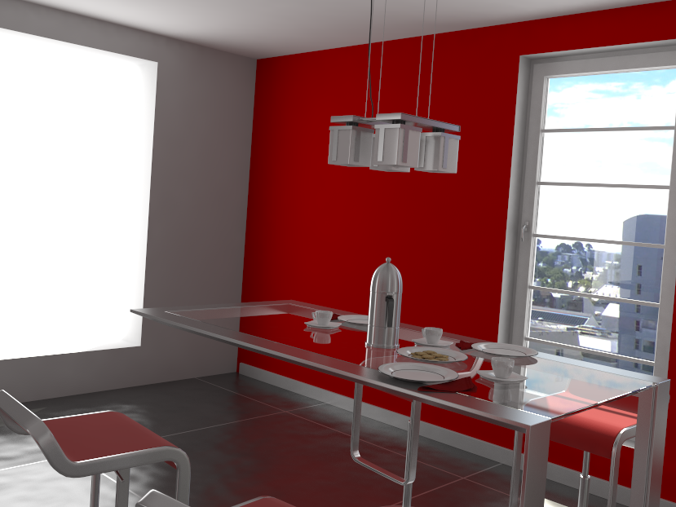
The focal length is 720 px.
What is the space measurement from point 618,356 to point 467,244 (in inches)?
43.3

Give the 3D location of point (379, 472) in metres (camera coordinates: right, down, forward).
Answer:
(0.18, 0.96, 3.19)

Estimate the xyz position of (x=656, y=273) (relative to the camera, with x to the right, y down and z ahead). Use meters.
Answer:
(1.67, 0.11, 3.75)

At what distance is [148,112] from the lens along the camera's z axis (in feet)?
17.8

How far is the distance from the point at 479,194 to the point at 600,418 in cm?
203

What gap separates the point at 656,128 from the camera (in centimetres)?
374

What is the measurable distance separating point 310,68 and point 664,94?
8.78ft

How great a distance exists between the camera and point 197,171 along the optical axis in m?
5.65

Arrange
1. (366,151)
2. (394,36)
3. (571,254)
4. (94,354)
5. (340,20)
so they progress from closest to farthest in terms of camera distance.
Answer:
1. (366,151)
2. (571,254)
3. (340,20)
4. (394,36)
5. (94,354)

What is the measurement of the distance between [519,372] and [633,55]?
8.14 ft

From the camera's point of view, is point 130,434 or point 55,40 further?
point 55,40

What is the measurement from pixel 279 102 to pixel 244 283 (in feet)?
4.96

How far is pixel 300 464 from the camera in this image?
4.05 meters

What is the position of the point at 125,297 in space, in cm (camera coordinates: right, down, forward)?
(-163, 34, 563)

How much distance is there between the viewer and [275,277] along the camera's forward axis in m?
5.76

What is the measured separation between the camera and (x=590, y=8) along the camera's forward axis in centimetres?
382

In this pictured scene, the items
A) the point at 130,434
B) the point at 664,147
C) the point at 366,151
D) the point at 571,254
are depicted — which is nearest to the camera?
the point at 130,434

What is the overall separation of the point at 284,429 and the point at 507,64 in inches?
104

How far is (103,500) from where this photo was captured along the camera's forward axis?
343 centimetres

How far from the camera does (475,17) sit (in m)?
4.17

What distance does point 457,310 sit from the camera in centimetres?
451

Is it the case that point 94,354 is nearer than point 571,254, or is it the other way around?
point 571,254

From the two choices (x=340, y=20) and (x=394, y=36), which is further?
(x=394, y=36)
